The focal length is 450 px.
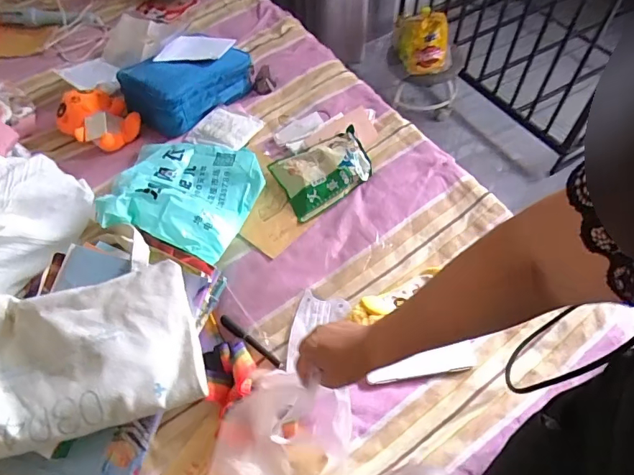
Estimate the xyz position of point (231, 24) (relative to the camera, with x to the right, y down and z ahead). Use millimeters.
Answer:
(-267, -666, 1391)

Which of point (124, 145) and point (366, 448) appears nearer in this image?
point (366, 448)

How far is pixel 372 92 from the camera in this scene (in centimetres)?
111.4

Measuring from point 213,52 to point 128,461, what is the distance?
38.43 inches

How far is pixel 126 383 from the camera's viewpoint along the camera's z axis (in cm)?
51.1

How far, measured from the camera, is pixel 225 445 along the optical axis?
63.1cm

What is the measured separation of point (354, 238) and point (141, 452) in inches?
19.85

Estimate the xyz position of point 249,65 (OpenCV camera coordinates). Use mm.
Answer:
(-171, -433, 1123)

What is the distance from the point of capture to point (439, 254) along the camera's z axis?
2.846ft

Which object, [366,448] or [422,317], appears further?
[366,448]

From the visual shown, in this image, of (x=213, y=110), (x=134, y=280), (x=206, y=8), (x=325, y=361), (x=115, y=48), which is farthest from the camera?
(x=206, y=8)

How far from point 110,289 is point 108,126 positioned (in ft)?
1.792

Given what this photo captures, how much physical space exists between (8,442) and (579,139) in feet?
5.680

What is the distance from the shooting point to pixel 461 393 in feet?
2.344

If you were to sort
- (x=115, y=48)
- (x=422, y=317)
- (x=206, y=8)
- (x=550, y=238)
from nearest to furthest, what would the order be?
(x=550, y=238)
(x=422, y=317)
(x=115, y=48)
(x=206, y=8)

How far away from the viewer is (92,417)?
50.4cm

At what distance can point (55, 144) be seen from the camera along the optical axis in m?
1.037

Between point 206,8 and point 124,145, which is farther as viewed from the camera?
point 206,8

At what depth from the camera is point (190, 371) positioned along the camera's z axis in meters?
0.533

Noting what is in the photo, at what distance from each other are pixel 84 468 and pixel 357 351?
1.196 ft

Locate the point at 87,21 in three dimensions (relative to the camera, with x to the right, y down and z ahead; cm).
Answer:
(-73.0, -68.6, 139.8)

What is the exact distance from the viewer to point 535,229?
36.4 centimetres

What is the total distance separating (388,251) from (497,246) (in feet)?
1.592
